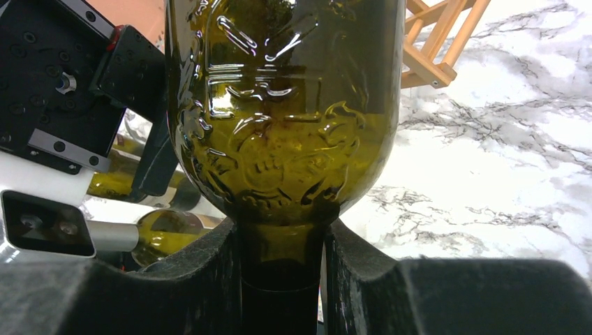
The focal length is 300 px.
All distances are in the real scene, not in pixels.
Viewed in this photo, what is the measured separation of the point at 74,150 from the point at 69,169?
1.3cm

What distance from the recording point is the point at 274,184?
0.313 feet

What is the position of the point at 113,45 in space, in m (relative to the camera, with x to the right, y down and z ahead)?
(-0.113, -0.076, 0.183)

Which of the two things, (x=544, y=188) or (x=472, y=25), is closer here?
(x=472, y=25)

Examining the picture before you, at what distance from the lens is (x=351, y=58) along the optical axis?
0.299ft

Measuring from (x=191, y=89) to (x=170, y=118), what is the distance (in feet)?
0.061

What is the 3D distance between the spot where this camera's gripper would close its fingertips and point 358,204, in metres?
0.331

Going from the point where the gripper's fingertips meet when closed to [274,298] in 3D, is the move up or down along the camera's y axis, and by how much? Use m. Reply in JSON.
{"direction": "down", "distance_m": 0.030}

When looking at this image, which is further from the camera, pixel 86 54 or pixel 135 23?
pixel 135 23

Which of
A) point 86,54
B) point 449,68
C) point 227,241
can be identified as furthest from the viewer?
point 449,68

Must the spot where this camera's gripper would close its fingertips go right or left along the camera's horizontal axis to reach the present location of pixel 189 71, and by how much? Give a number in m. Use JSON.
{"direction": "left", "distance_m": 0.028}

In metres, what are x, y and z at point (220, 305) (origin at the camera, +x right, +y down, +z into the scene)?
(-0.021, 0.037, 0.083)

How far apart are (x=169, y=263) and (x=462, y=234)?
413 mm

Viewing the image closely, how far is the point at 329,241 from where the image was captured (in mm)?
98

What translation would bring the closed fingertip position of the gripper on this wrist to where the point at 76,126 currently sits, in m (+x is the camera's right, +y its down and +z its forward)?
(-0.126, -0.044, 0.029)

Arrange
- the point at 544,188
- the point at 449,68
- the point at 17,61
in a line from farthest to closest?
the point at 544,188
the point at 449,68
the point at 17,61

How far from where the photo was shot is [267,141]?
0.091 meters

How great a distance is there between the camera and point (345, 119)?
0.095 meters

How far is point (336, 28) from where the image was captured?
3.41 inches

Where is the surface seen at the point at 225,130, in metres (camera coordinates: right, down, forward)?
(-0.022, -0.012, 0.092)

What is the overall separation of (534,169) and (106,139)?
0.470 meters

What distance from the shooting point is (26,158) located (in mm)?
155

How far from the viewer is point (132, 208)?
2.136 ft

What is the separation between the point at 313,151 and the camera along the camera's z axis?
9.4 centimetres

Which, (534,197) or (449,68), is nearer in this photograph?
(449,68)

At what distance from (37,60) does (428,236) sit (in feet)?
1.422

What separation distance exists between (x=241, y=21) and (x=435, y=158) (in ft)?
1.354
